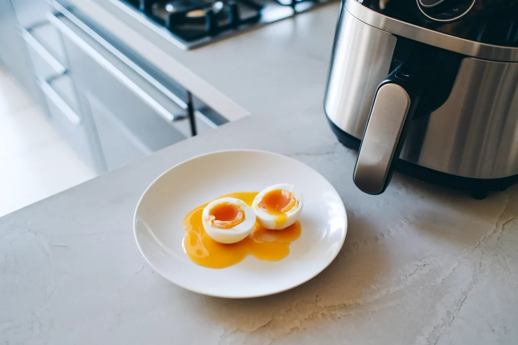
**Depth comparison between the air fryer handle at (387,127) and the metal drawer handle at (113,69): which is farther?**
metal drawer handle

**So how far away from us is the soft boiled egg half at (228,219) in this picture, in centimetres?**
69.8

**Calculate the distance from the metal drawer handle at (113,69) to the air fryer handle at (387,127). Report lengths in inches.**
24.7

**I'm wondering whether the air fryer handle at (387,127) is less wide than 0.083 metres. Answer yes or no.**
yes

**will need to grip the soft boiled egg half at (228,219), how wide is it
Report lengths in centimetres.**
4.6

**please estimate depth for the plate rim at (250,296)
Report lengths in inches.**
24.9

